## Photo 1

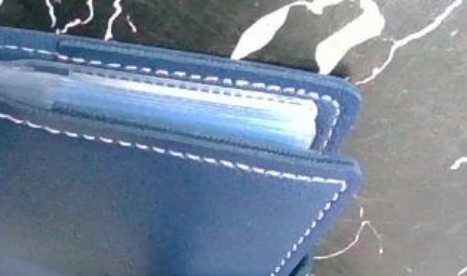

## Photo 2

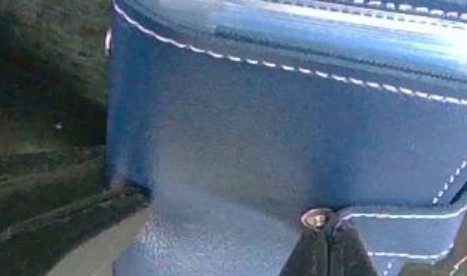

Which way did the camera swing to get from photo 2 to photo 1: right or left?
right

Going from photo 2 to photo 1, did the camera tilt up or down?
up

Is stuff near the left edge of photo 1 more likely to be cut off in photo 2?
no

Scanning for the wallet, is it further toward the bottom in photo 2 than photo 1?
no

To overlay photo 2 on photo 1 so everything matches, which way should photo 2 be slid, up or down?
down

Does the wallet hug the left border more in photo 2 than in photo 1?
no

